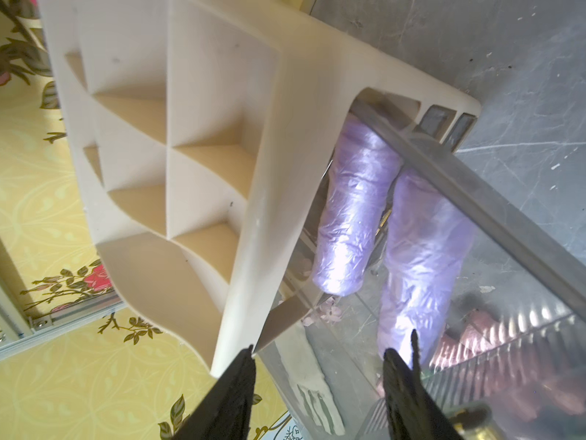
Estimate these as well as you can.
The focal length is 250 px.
What's the vertical misalignment between the gripper heading and the purple roll at 364,168, seen in the wrist cam? Answer in a sentence.
It's 54 millimeters up.
Camera-to-purple roll at 364,168 range? Tell me briefly.
Around 125 millimeters.
On which side, left or right, of the fingers is the purple roll at 364,168? Tell me briefly.
Confirmed: right.
